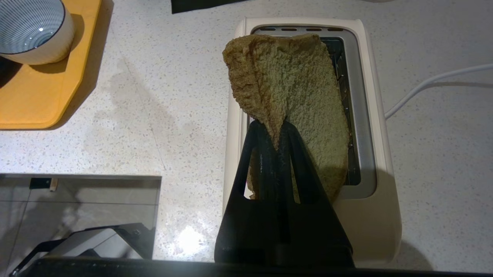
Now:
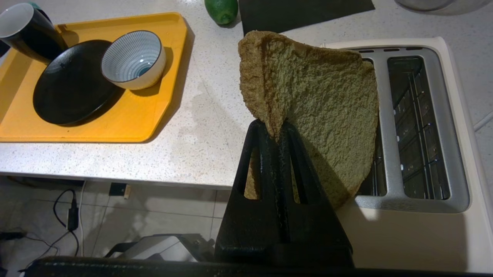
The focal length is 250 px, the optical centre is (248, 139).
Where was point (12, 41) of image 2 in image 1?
out of view
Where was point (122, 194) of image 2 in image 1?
[47, 186]
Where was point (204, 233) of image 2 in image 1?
[146, 222]
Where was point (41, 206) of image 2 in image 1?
out of view
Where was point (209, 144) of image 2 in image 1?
[131, 130]
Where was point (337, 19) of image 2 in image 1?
out of view
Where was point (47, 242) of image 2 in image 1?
out of view
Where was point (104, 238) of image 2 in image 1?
[25, 238]
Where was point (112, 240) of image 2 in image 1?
[36, 239]
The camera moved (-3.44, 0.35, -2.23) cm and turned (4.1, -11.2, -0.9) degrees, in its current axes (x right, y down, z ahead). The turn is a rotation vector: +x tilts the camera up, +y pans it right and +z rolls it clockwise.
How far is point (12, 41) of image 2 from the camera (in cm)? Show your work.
In image 1: out of view, so can't triangulate
Depth by eye ≈ 49.1 cm
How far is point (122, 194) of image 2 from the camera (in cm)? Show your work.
In image 1: (47, 186)
Lens distortion: small
Corrected for the turn = (47, 186) rotated by (-4.1, 11.2, 0.9) degrees = (114, 195)
Shift in x = 114 - 122 = -8 px, too small to triangulate
Depth by eye ≈ 139.5 cm
